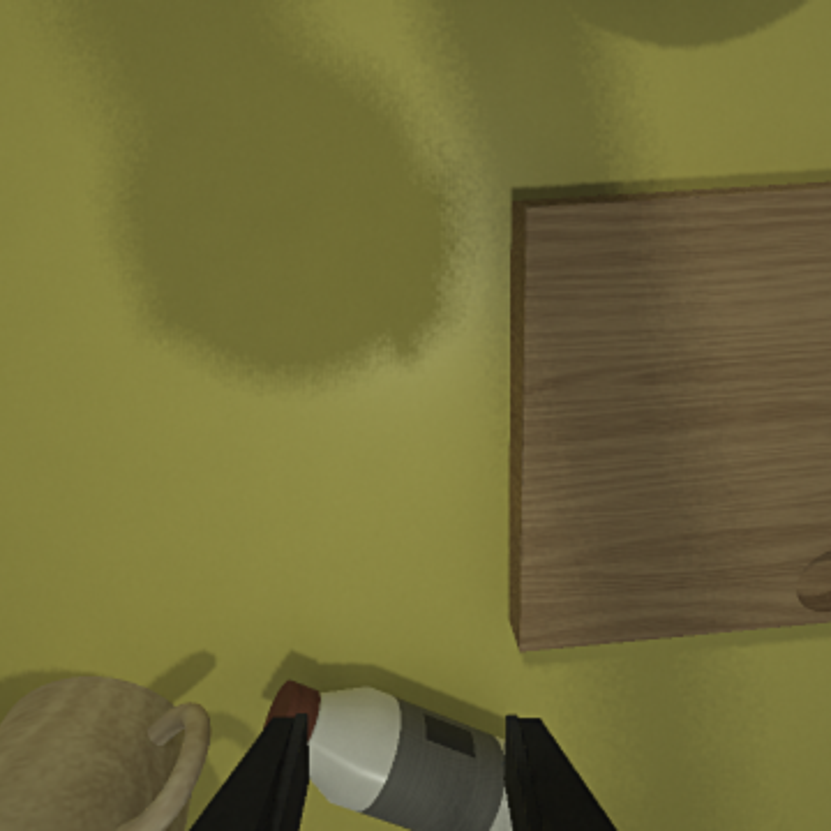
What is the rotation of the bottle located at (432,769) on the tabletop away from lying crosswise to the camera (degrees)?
31 degrees

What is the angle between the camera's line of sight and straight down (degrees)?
23 degrees

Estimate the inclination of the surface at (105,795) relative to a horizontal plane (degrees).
88 degrees

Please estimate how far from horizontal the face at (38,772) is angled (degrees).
87 degrees

